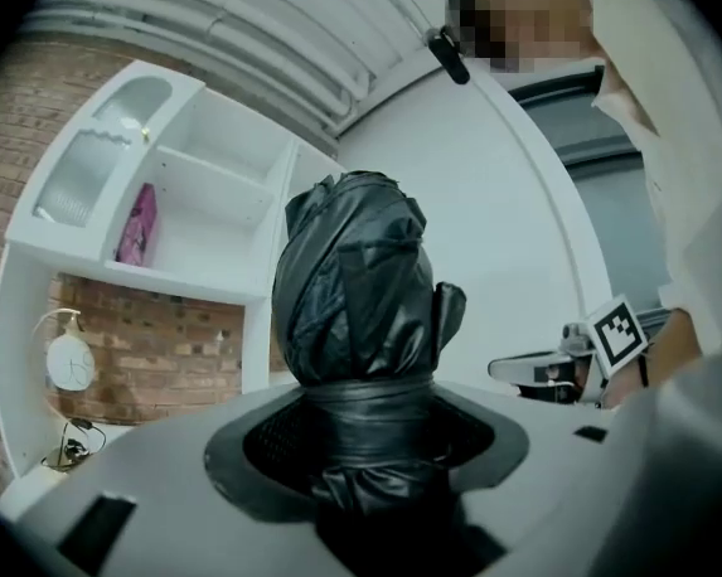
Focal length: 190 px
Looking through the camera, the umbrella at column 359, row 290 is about 8.2 cm away.
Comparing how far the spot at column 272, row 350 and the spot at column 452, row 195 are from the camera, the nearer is the spot at column 452, row 195.
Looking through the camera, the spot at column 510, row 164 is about 50.3 cm away.
